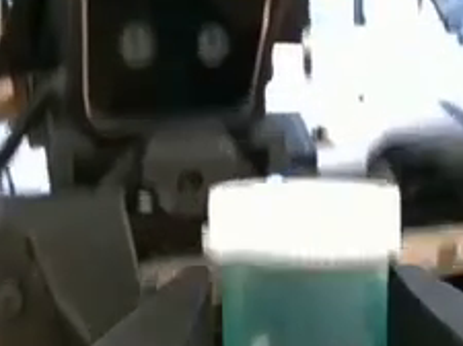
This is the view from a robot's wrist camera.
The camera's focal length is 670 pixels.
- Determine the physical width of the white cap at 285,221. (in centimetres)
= 1.1
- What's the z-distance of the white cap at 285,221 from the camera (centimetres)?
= 8.5
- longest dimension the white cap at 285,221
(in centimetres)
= 2.6
